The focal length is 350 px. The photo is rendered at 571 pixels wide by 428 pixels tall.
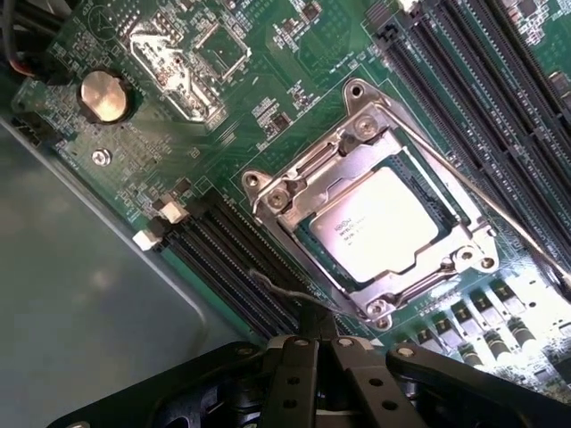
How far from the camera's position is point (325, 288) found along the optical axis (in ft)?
0.552

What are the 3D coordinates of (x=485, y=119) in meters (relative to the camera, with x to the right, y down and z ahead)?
(0.075, -0.037, 0.130)

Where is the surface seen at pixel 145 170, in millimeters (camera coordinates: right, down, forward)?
(-63, -21, 158)

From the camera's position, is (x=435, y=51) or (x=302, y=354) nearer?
(x=302, y=354)

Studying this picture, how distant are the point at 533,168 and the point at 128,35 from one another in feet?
0.544

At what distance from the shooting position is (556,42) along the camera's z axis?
0.397 ft

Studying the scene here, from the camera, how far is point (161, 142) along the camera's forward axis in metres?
0.152

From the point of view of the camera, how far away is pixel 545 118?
0.418ft

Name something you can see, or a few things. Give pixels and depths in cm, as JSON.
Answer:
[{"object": "cpu cover", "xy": [294, 192], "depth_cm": 14.9}, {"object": "grey case wall", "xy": [89, 313], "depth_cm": 14.5}, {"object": "coin battery", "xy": [106, 97], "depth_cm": 14.2}]

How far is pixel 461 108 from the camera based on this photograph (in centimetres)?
12.9

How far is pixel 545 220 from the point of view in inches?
5.50

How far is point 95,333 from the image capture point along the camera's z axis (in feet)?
0.468

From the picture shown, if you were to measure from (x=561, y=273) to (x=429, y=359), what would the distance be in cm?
9.5

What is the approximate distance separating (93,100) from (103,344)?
10.0 centimetres

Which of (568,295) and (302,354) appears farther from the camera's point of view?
(568,295)

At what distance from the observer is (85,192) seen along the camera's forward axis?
0.533 feet

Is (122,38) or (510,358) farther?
(510,358)

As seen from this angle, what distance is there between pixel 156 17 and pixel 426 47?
0.101 meters
